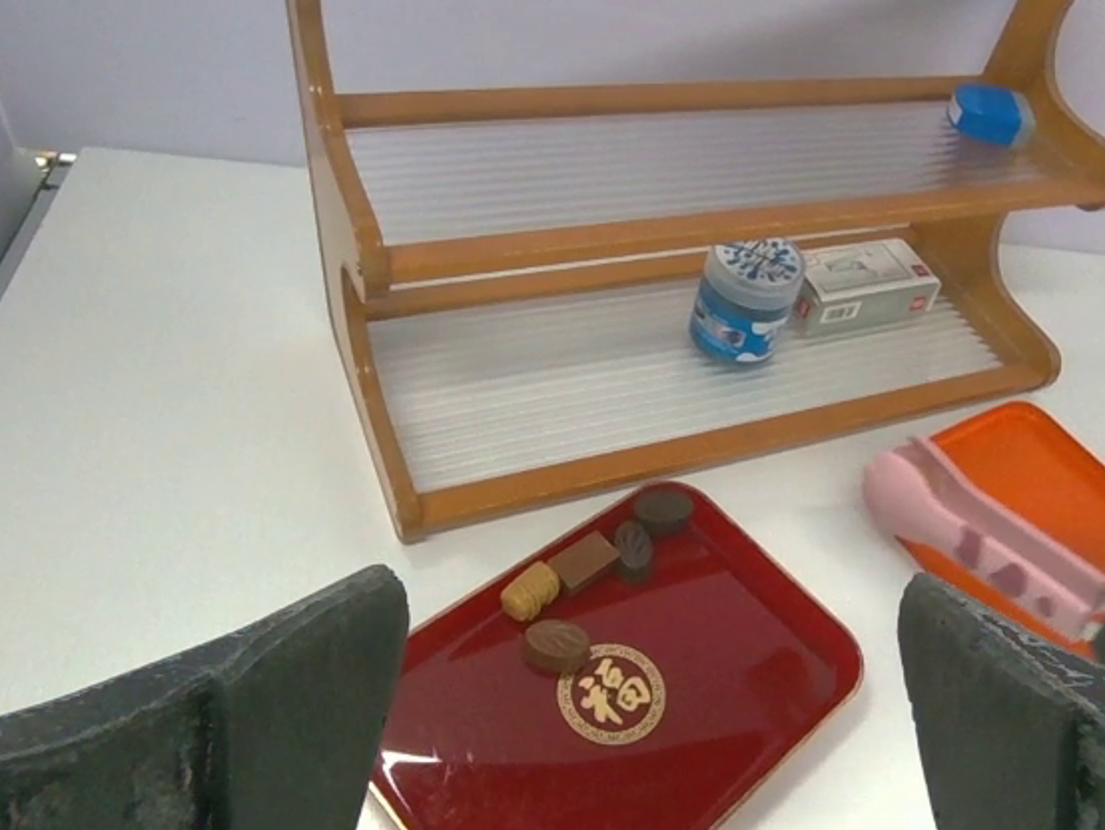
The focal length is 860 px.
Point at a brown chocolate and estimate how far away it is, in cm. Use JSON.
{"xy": [553, 639], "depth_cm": 44.4}
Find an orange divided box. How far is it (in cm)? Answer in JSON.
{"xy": [1006, 447], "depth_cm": 62.0}
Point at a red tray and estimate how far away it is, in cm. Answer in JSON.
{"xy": [553, 819], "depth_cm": 40.0}
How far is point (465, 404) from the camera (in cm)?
54.4
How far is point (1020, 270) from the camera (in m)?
0.774
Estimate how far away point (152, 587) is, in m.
0.430
